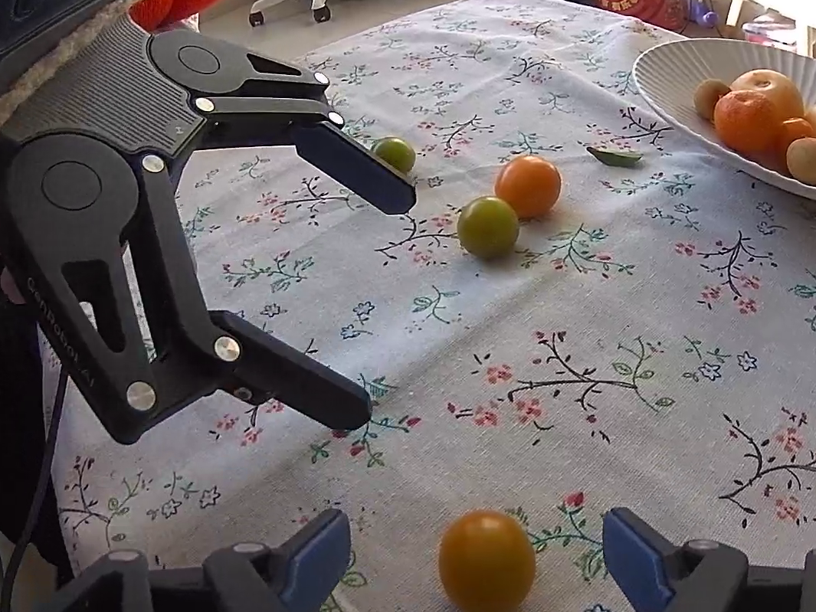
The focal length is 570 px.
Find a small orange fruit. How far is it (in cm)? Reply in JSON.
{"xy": [486, 563], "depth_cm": 15.1}
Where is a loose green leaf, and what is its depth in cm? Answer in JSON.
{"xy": [615, 157], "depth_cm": 31.1}
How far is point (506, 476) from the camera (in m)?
0.193
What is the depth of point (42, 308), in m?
0.103
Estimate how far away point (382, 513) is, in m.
0.188
